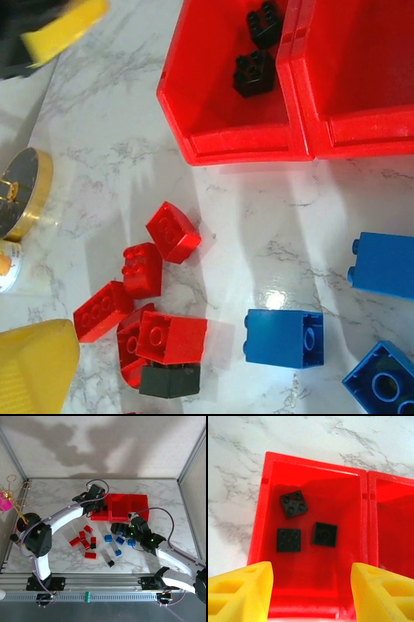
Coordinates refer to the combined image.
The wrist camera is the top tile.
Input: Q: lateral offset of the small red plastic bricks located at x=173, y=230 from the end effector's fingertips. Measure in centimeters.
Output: Estimate: 6.4 centimeters to the left.
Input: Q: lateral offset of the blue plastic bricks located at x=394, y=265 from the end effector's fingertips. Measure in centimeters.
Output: Estimate: 7.6 centimeters to the right.
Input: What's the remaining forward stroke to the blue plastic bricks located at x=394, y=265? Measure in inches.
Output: Something like 3.2 inches.
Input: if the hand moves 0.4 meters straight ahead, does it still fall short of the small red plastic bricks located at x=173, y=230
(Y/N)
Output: N
